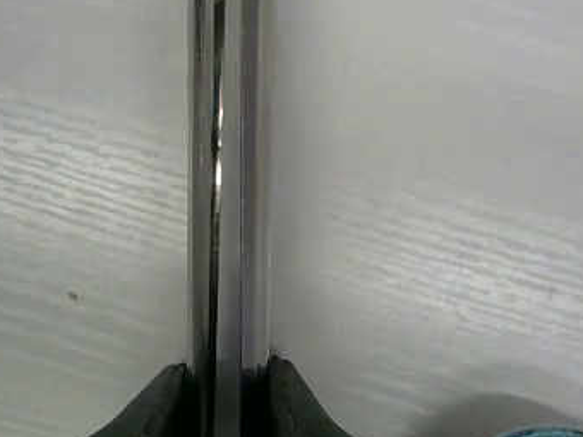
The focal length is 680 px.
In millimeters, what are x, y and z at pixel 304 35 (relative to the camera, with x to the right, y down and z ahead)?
(3, -39, 152)

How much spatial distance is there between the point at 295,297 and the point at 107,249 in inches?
1.72

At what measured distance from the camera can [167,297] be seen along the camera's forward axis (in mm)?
151

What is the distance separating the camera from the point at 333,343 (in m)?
0.15

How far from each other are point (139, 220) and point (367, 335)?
57 millimetres

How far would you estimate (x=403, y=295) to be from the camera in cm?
15.4

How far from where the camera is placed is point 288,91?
0.498ft

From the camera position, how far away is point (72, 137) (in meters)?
0.15

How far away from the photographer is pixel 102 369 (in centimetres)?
15.0

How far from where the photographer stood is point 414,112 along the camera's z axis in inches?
6.03

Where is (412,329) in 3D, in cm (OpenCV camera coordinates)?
(2.7, 2.5, 15.4)

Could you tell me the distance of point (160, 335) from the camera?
15.1 cm

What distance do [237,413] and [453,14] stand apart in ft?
0.33

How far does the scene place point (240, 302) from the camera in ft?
0.49

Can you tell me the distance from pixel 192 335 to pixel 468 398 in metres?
0.07

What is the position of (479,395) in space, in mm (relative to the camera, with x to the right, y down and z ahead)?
(43, 41, 154)

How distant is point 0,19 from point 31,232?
4.7 centimetres
